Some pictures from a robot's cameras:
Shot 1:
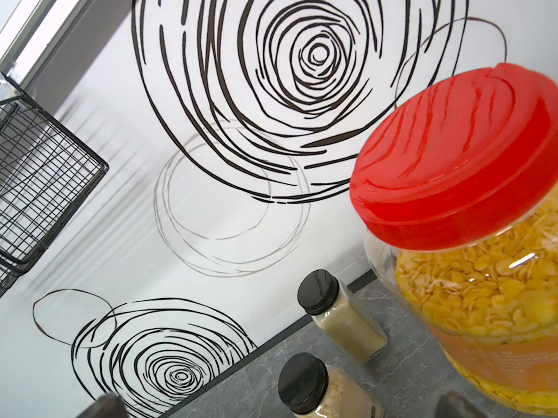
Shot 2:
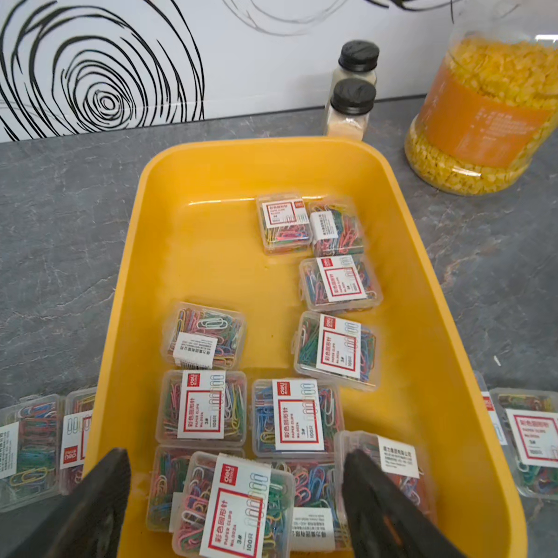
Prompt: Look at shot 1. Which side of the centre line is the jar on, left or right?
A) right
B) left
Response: A) right

